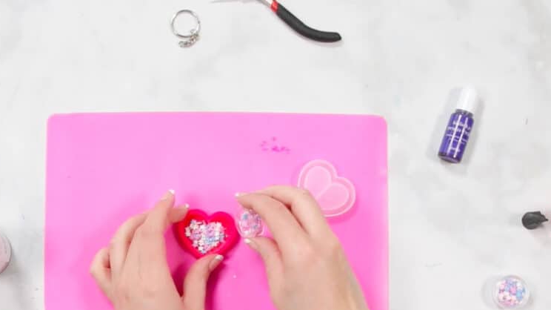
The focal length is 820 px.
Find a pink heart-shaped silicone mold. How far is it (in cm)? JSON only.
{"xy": [328, 188], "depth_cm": 69.5}
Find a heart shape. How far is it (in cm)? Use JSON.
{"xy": [206, 233], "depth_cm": 69.3}
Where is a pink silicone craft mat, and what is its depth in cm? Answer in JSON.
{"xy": [209, 183], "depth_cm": 70.1}
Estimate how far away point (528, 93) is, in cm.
70.8
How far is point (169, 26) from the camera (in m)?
0.710
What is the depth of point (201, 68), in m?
0.709
